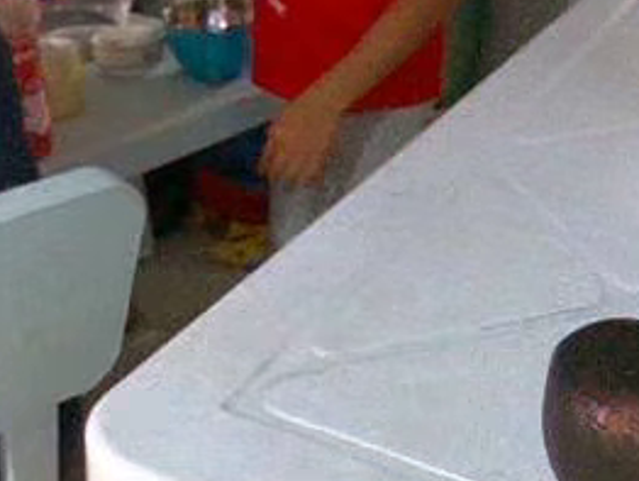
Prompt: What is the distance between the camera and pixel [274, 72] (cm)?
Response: 109.8 centimeters

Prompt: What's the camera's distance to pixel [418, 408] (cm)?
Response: 23.8 centimeters

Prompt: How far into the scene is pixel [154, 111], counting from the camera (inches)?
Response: 44.8 inches

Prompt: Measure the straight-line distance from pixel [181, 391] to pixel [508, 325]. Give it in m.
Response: 0.091 meters

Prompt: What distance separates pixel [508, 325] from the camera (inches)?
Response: 10.8 inches

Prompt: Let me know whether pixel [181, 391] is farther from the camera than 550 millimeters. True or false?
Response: false

